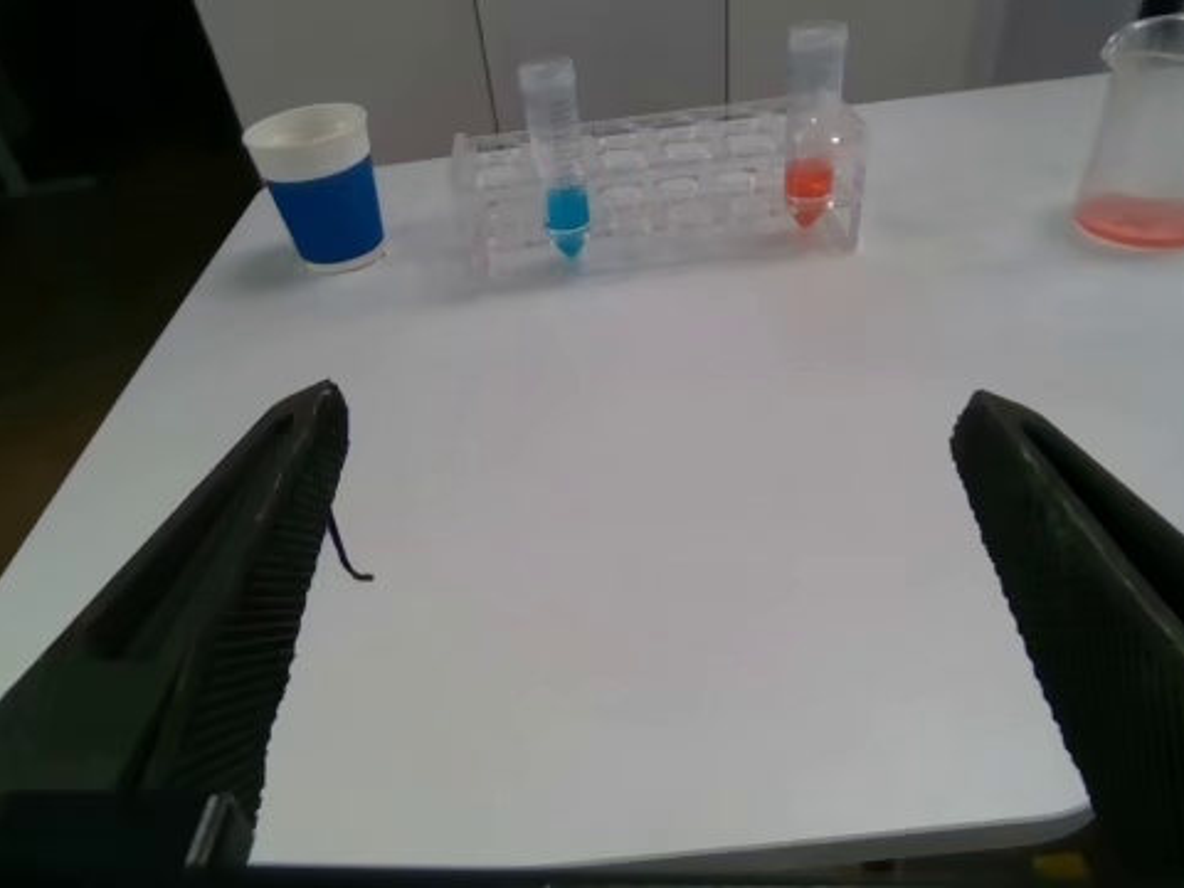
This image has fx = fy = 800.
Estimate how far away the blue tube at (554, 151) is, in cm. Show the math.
Real span ≈ 11.3 cm
Endpoints: (544, 60), (568, 260)
Apparent span = sqrt((568 - 544)^2 + (260 - 60)^2) = 201 px
Distance = focal length * real span / apparent span = 800 * 11.3 / 201 = 45.0 cm
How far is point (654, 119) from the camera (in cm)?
50.0
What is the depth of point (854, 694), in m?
0.266
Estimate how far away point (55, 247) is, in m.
2.604
